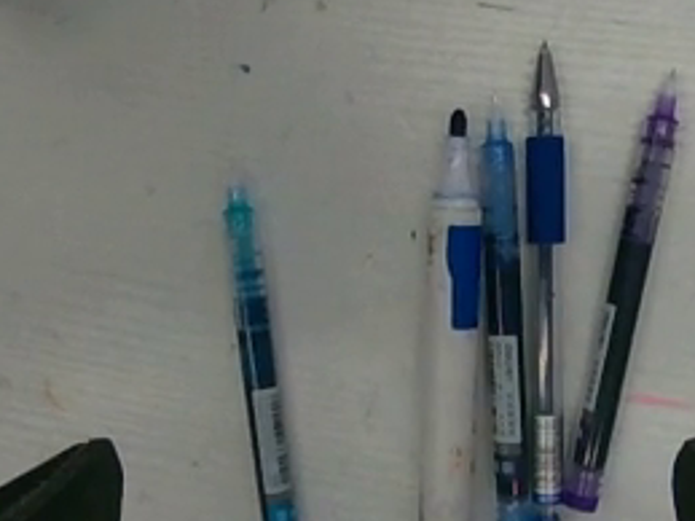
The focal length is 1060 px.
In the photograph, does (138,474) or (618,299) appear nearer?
(618,299)

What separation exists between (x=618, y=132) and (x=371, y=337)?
8.9 centimetres

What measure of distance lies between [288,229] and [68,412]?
0.277 ft

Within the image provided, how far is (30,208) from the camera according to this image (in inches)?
12.19

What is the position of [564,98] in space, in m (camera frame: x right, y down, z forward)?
(0.060, -0.044, 0.288)

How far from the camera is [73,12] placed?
1.000 ft

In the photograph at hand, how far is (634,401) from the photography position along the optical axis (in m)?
0.290

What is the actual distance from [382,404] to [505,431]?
0.036m

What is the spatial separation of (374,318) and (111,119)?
0.094 metres

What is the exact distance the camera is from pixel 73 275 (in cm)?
30.9

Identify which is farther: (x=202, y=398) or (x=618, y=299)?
(x=202, y=398)

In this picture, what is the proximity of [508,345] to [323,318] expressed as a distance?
53mm

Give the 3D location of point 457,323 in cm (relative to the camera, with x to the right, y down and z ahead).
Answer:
(3.0, 1.7, 28.4)

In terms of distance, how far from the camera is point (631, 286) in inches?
11.08

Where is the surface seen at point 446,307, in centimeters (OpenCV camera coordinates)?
(2.7, 1.3, 28.6)

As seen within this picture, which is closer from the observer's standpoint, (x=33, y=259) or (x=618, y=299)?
(x=618, y=299)

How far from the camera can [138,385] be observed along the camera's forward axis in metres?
0.308

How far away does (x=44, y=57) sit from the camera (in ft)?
1.005

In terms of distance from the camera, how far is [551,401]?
288mm

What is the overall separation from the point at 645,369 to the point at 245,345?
0.112 metres

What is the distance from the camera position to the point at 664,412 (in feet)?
0.948
